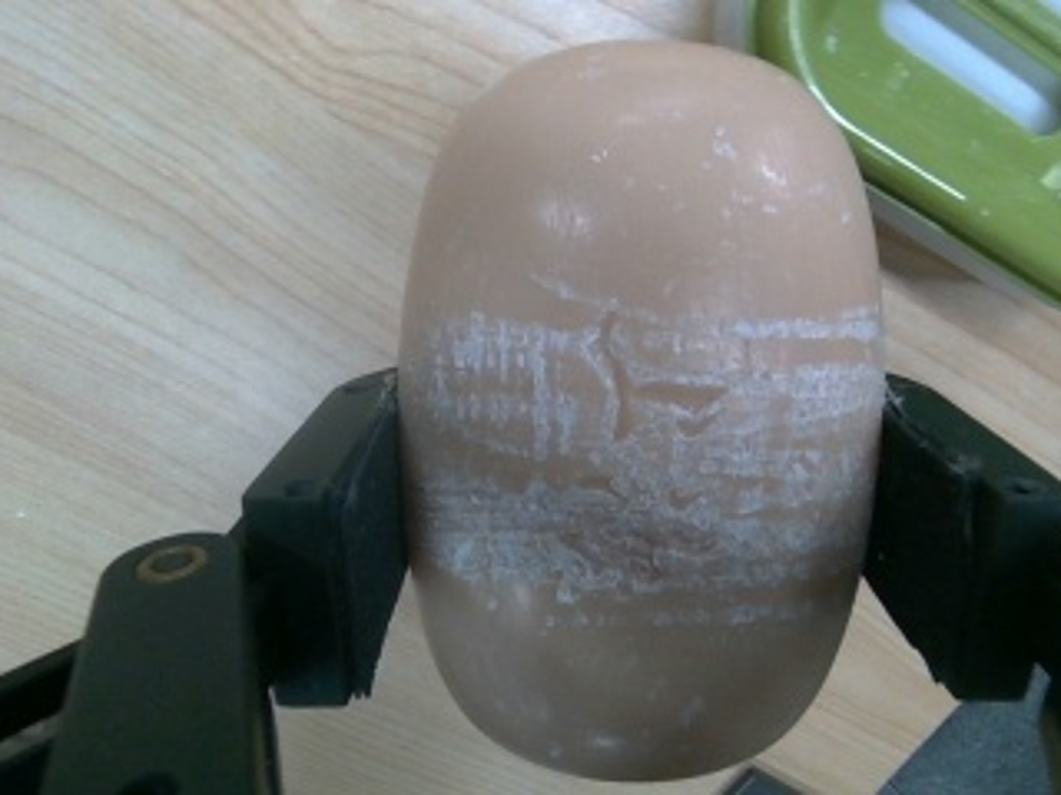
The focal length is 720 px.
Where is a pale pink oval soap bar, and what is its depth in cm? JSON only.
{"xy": [641, 372], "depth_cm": 6.9}
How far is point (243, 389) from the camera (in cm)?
14.9
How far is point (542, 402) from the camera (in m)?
0.071
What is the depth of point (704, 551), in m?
0.076
